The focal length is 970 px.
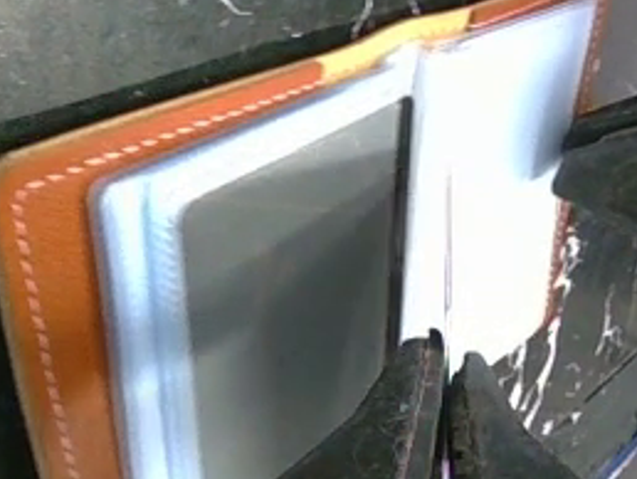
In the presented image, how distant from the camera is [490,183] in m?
0.21

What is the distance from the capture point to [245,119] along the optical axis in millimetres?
150

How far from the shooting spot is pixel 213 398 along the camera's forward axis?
6.43 inches

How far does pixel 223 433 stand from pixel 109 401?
2.8 centimetres

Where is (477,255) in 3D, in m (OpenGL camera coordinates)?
(0.037, -0.004, -0.224)

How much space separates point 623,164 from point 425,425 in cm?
12.4

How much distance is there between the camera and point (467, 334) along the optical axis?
0.781ft

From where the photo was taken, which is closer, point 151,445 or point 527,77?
point 151,445

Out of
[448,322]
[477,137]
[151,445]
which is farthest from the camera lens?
[448,322]

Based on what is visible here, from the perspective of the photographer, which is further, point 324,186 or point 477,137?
point 477,137

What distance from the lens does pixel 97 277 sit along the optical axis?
136 millimetres

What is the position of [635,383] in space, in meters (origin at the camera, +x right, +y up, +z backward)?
(0.136, -0.062, -0.403)

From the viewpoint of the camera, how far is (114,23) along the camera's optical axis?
13.3 centimetres

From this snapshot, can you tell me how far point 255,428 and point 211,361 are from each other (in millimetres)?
23

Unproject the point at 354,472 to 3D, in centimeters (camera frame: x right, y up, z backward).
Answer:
(0.4, -2.2, -9.3)

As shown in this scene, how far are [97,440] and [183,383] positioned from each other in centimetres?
1.6

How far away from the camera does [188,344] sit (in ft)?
0.51

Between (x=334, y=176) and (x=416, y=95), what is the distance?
25 millimetres

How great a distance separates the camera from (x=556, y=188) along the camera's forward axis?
0.23 metres

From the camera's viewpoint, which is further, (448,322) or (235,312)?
(448,322)

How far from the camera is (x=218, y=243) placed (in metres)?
0.15

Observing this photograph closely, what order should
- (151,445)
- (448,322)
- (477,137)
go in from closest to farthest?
1. (151,445)
2. (477,137)
3. (448,322)

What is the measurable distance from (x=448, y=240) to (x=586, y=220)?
0.09m
